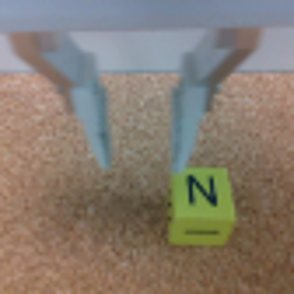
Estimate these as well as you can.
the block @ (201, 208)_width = 0.036 m.
